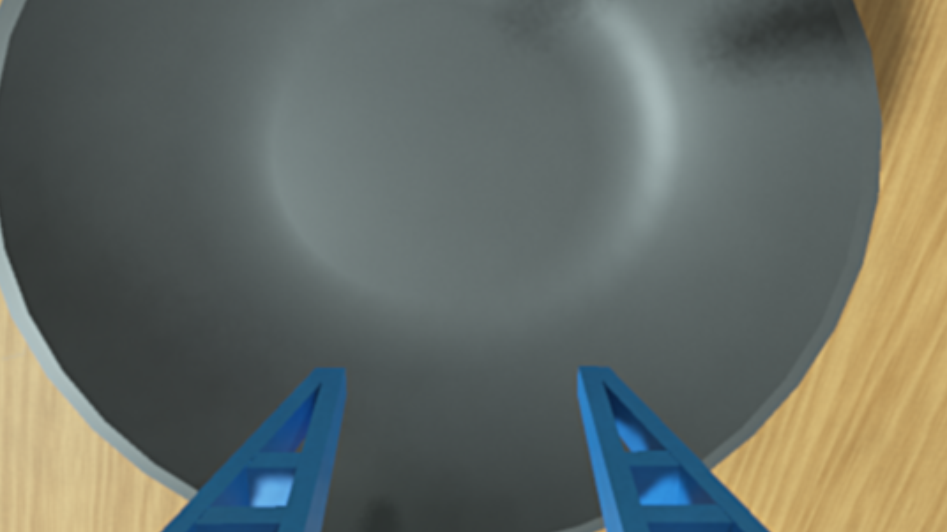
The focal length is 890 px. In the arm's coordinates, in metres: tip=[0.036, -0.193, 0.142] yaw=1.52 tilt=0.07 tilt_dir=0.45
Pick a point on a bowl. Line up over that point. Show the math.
Bowl: at (426, 131)
Going straight down, the gripper lands at: (450, 198)
Gap right in the image ≈ -0.005 m
Gap up in the image ≈ 0.014 m
Image right, in the arm's axes = (cos(yaw), sin(yaw)) = (cos(1.52), sin(1.52)) = (0.051, 0.999)
Image up, in the arm's axes = (-sin(yaw), cos(yaw)) = (-0.999, 0.051)
Move = gap right × image right + gap up × image up = -0.005 × (0.051, 0.999) + 0.014 × (-0.999, 0.051) = (-0.014, -0.004) m
Goal = tip + move = (0.036, -0.193) + (-0.014, -0.004) = (0.022, -0.197) m
Distance to move = √((-0.014)² + (-0.004)²) = 0.015 m
Lined up already (within 0.02 m)? 0.015 < 0.02, so yes
